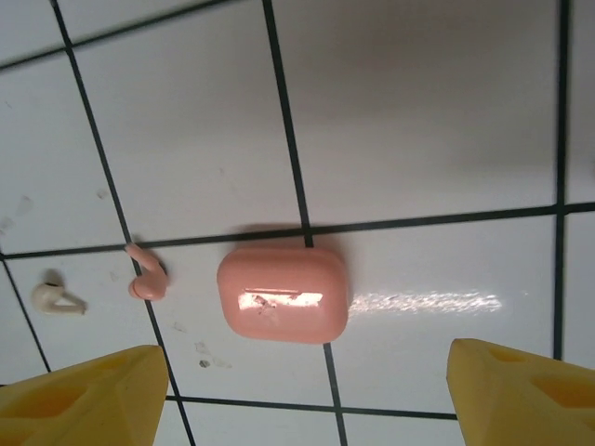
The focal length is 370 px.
If I'm looking through this camera, how far away is the paler earbud at [57, 299]? Roughly is fine.
Answer: Relative to the camera, the paler earbud at [57, 299] sits at a depth of 22 centimeters.
What's the camera's distance to the charging case at [283, 295]? Roughly is fine.
Answer: From the viewpoint of this photo, the charging case at [283, 295] is 16 centimeters away.
How far away from the viewer does point [578, 40] sit? Roughly is fine.
Answer: The distance between the lens and point [578, 40] is 12 centimeters.
Where along the depth axis is the pink earbud at [146, 280], counting from the camera? Roughly is fine.
Answer: Measured from the camera, the pink earbud at [146, 280] is 19 centimeters away.
Depth reading at point [69, 63]? Roughly is fine.
Answer: The depth of point [69, 63] is 17 centimeters.
distance camera point [149, 67]
Roughly is fine.
Answer: Along the camera's viewing axis, point [149, 67] is 16 centimeters out.
Please determine how far apart the paler earbud at [57, 299] and the pink earbud at [146, 280] are. Roughly is fine.
Answer: distance from the paler earbud at [57, 299] to the pink earbud at [146, 280] is roughly 8 centimeters
